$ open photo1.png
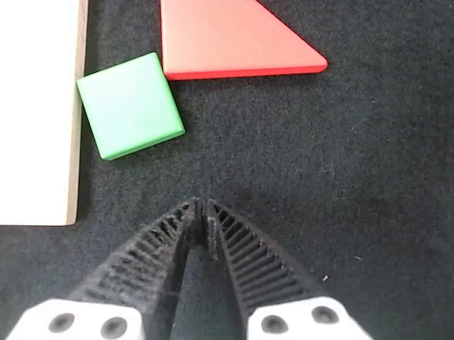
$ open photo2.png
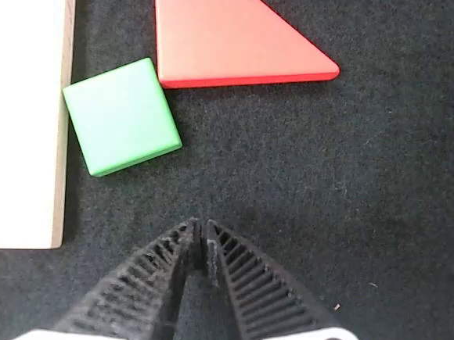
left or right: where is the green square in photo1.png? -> left
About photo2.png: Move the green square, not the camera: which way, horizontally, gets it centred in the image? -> right
